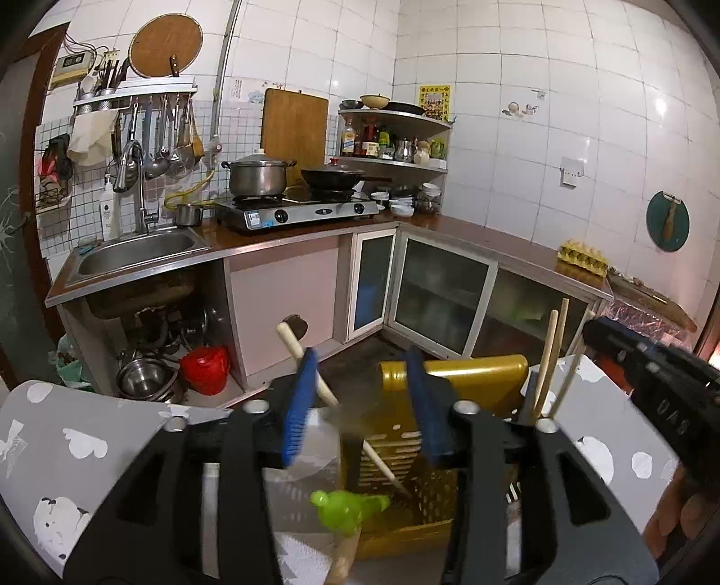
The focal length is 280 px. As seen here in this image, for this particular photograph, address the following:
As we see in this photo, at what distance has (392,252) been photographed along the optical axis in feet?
4.835

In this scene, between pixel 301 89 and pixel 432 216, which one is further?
pixel 432 216

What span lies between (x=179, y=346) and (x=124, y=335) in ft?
1.071

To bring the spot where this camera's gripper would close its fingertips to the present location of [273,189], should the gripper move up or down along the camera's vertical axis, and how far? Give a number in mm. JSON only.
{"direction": "up", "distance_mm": 425}

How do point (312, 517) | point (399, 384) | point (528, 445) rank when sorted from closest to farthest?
point (528, 445), point (399, 384), point (312, 517)

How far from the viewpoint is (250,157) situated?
38.11 inches

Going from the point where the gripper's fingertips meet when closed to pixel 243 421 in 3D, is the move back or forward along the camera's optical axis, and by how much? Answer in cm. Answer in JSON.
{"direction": "back", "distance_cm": 6.2}

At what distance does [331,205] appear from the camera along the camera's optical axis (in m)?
1.155

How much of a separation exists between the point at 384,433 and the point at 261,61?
1.643 metres

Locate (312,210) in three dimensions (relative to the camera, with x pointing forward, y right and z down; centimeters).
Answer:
(107.9, -18.9, -30.8)

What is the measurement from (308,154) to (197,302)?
102.8 cm

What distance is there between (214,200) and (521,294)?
149.9cm

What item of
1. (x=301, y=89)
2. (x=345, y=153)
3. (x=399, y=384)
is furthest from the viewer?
(x=345, y=153)

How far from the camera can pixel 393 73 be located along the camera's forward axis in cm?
170.9

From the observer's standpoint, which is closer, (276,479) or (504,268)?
(276,479)

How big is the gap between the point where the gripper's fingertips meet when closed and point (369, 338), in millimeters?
1567

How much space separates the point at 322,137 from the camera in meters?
1.512

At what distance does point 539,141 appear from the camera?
123.1 cm

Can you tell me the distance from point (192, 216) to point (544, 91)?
203.7cm

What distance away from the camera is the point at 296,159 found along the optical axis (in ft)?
4.730

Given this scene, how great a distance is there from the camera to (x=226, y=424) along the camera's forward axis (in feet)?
0.219

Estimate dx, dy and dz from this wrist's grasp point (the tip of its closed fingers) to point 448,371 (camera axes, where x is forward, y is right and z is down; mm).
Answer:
(25, 53, 15)

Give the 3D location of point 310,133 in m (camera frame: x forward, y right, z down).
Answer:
(1.439, -0.291, -0.900)

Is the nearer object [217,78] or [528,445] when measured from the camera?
[528,445]

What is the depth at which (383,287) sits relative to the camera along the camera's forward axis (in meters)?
1.537

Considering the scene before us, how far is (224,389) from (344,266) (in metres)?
0.779

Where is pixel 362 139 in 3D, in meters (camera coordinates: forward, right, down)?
(1.602, 0.016, -0.943)
